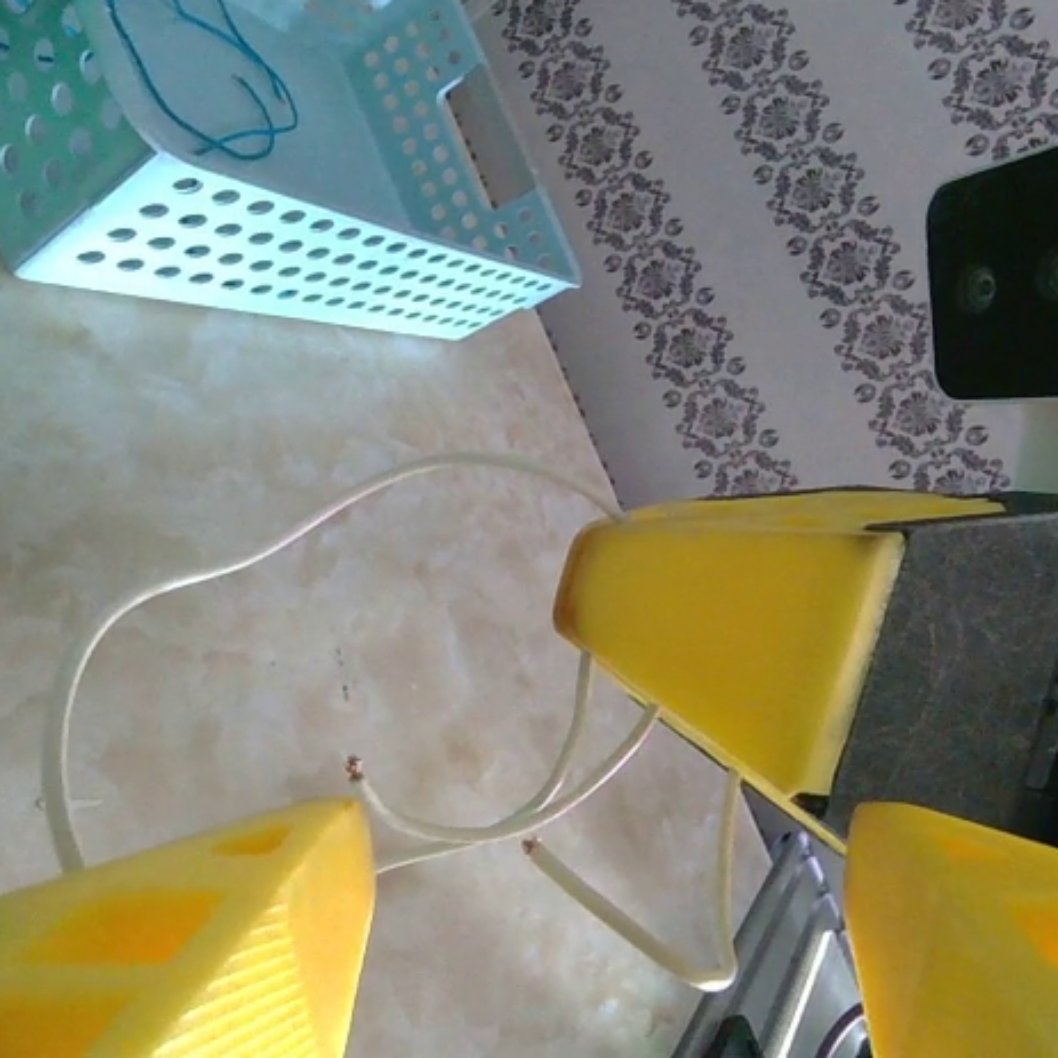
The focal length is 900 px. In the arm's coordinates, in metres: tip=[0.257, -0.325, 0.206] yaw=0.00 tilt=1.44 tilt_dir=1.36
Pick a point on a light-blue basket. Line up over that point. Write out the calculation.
Light-blue basket: pixel (122, 202)
Where the gripper would land: left of the image
Error right in the image ≈ -0.067 m (measured in the arm's xy plane; from this camera angle, the point appears right of the landing spot)
Error up in the image ≈ 0.208 m
Image right, in the arm's axes = (cos(yaw), sin(yaw)) = (cos(0.00), sin(0.00)) = (1.000, 0.000)
Image up, in the arm's axes = (-sin(yaw), cos(yaw)) = (0.000, 1.000)
Move = error right × image right + error up × image up = -0.067 × (1.000, 0.000) + 0.208 × (0.000, 1.000) = (-0.067, 0.208) m
Goal = tip + move = (0.257, -0.325) + (-0.067, 0.208) = (0.190, -0.117) m
Distance to move = √((-0.067)² + 0.208²) = 0.219 m
Already lined up (within 0.02 m)? 0.219 ≥ 0.02, so no
